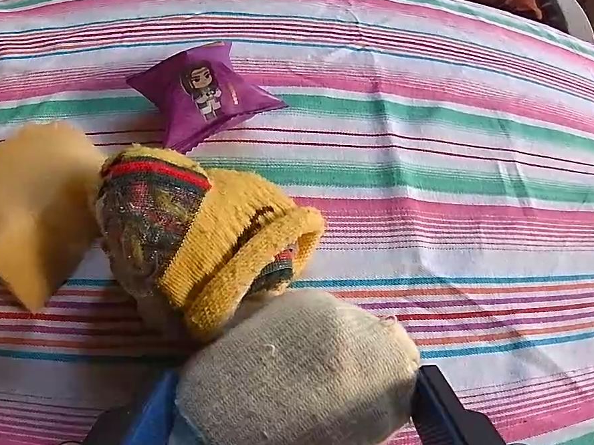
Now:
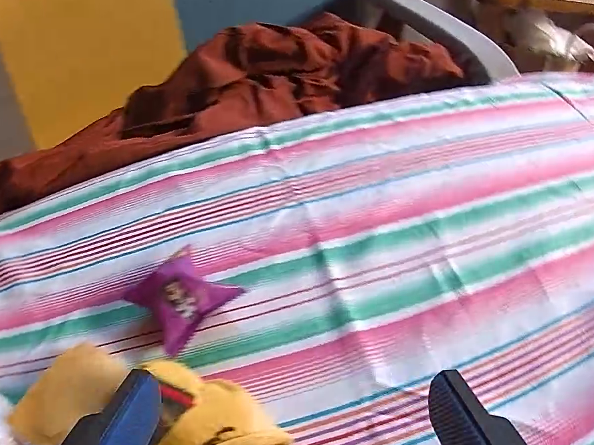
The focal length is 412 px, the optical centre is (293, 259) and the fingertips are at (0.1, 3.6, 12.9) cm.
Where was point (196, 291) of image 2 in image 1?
[226, 86]
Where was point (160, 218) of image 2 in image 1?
[196, 19]
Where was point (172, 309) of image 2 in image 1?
[189, 100]
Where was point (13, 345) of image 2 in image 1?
out of view
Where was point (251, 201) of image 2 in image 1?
[309, 30]
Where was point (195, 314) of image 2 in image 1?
[217, 113]
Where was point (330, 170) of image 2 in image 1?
[404, 32]
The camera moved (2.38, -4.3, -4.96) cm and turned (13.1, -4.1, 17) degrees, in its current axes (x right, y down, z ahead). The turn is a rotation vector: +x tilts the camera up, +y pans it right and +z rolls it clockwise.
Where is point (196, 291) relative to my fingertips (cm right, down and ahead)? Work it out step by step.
Match in image 1: (226, 86)
Lens distortion: too large to triangulate
Estimated depth: about 22.3 cm
Right of the camera: about -5.4 cm
Down from the camera: about 1.8 cm
Offset = (right, down, depth) - fingertips = (-5.4, 1.8, 22.3) - (0.1, 3.6, 12.9) = (-5.5, -1.8, 9.4) cm
Between the fingers? no
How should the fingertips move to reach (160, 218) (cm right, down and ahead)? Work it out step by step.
Match in image 1: (196, 19)
Lens distortion: too large to triangulate
Estimated depth: about 29.9 cm
Right of the camera: about -10.1 cm
Down from the camera: about -3.1 cm
Offset = (right, down, depth) - fingertips = (-10.1, -3.1, 29.9) - (0.1, 3.6, 12.9) = (-10.2, -6.7, 17.0) cm
Between the fingers? no
